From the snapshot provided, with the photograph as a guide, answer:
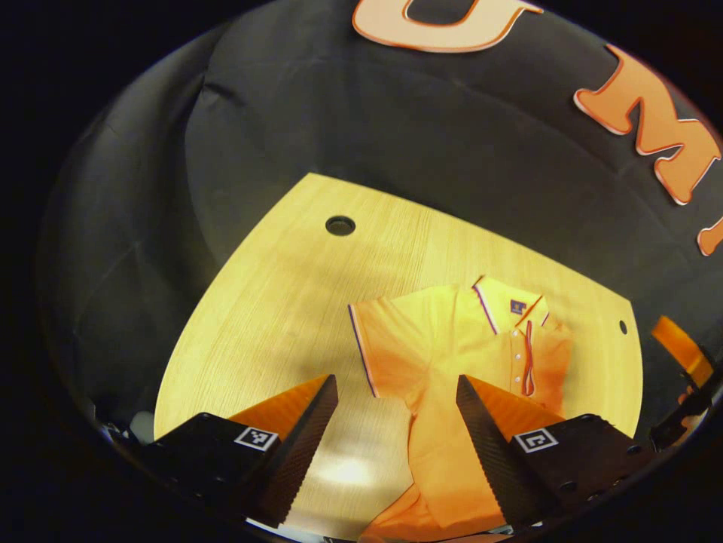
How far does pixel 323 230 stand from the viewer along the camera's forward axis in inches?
17.52

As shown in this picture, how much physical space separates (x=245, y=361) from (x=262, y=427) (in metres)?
0.228

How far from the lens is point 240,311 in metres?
0.319

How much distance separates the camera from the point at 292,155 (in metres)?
0.499

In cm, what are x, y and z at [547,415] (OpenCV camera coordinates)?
(8.6, 8.1, 7.0)

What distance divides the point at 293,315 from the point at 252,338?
0.070m

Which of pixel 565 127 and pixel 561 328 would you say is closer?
pixel 565 127

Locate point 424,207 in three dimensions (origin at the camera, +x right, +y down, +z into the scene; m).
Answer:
(0.145, -0.174, 0.537)

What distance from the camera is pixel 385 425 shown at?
245 millimetres

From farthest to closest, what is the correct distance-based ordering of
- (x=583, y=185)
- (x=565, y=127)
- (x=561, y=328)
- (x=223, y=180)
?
(x=223, y=180) > (x=561, y=328) > (x=583, y=185) > (x=565, y=127)

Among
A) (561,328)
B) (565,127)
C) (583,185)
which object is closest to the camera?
(565,127)

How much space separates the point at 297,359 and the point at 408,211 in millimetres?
410

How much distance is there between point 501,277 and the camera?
427mm

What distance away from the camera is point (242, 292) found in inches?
13.34

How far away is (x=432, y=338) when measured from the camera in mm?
332

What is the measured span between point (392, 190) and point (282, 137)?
30.0 centimetres

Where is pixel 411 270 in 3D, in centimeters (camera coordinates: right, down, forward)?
(8.6, -0.2, 41.0)

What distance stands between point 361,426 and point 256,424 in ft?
0.705

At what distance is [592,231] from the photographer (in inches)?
13.56

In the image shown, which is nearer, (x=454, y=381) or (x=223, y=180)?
(x=454, y=381)

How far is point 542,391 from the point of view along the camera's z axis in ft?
0.883

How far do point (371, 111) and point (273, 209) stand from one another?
0.295 metres

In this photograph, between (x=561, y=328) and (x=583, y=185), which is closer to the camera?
(x=583, y=185)
